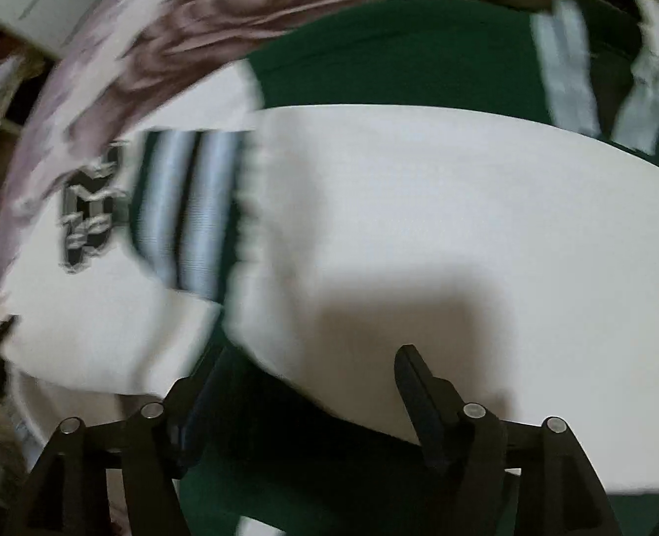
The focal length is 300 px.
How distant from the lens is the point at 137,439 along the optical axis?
0.053 m

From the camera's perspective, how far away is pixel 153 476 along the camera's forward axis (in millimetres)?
43

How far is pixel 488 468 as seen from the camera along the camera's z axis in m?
0.047

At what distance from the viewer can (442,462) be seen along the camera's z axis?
5.9 centimetres

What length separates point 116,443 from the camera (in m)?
0.053

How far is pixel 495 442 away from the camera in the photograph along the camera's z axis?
2.12 inches

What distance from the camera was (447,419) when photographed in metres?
0.066

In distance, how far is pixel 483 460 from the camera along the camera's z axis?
50 millimetres

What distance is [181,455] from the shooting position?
0.057 meters
